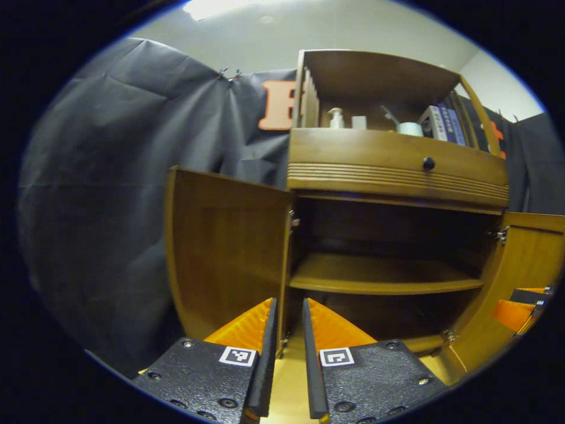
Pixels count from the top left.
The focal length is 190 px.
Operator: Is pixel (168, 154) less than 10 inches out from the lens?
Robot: No
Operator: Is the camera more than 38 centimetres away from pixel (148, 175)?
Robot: Yes
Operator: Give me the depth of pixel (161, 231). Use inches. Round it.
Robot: Its depth is about 22 inches.
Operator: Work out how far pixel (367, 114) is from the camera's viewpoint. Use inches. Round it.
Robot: Its depth is about 25 inches.
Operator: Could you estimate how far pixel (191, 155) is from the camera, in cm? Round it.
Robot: Around 67 centimetres.
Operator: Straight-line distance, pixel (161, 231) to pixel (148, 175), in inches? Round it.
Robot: It's about 9 inches.
